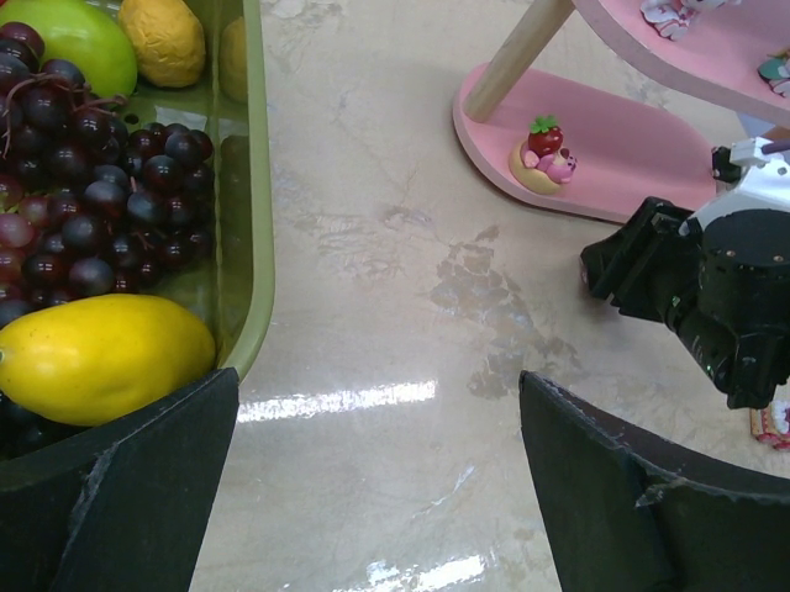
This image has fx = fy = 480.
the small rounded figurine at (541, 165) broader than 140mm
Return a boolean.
False

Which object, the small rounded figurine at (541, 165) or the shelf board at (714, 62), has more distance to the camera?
The small rounded figurine is further away.

